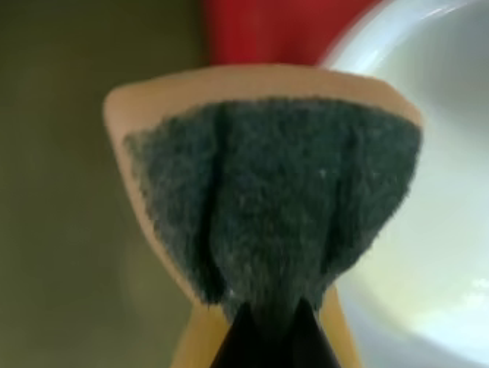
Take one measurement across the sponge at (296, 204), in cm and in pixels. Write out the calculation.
Actual size ≈ 3.8 cm
Edges: (253, 99), (330, 285)
Apparent size = √((330 - 253)² + (285 - 99)²) = 201 px
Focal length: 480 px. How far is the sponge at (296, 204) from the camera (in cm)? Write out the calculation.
Distance = focal length × actual size / apparent size = 480 × 3.8 / 201 = 9.1 cm
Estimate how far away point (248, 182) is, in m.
0.09
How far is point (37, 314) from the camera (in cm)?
22.9
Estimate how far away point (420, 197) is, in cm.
19.7
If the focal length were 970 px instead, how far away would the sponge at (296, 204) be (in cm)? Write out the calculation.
Distance = focal length × actual size / apparent size = 970 × 3.8 / 201 = 18.3 cm
